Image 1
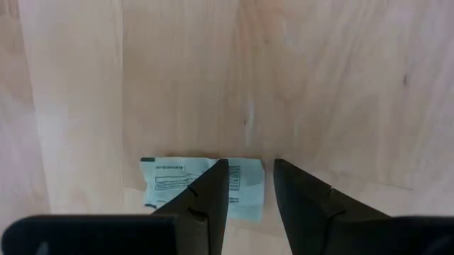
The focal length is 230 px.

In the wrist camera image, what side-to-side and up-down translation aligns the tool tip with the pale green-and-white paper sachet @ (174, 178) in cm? 3.9 cm to the left, 1.3 cm down
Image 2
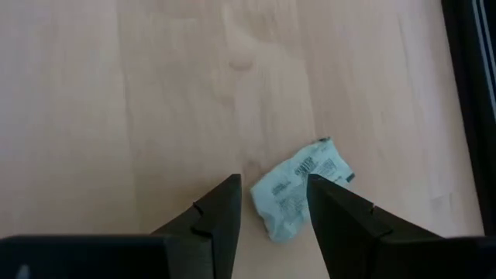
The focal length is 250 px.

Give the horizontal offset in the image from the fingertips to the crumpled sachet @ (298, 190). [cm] 1.5 cm to the right
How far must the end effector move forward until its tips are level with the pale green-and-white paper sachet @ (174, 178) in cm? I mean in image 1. 0.9 cm
